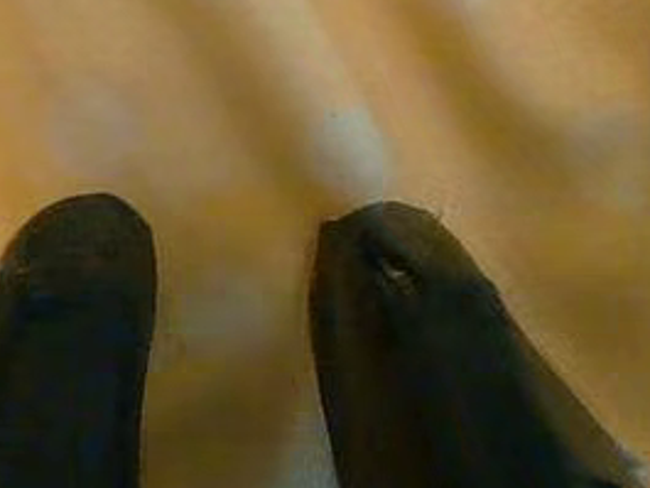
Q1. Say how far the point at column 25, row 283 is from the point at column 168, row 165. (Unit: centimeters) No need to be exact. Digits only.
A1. 3

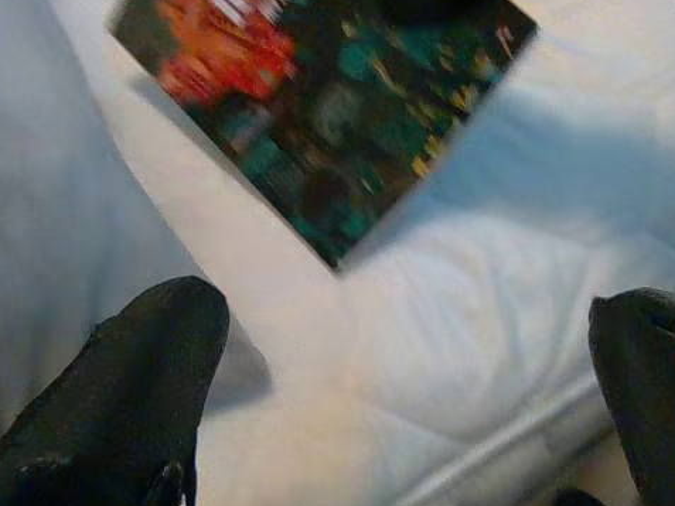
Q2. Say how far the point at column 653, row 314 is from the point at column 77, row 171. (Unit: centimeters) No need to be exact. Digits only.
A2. 18

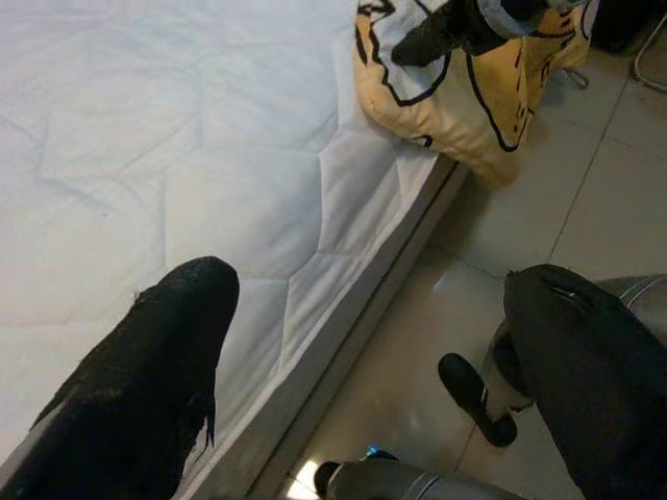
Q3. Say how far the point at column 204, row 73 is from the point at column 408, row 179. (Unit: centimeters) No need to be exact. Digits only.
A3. 20

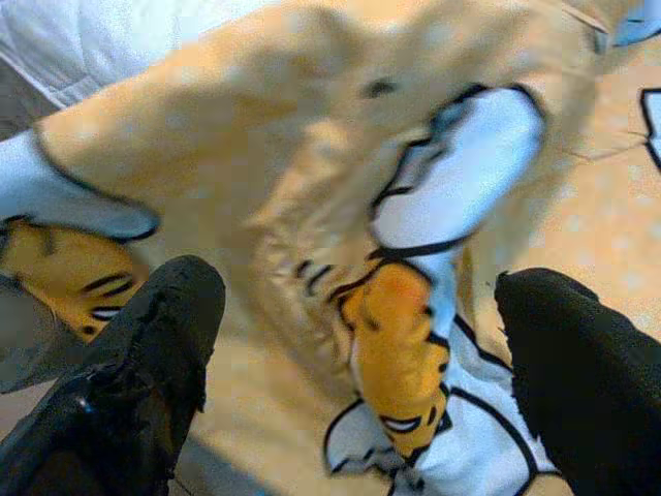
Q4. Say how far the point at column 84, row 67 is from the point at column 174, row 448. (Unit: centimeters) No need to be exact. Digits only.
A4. 45

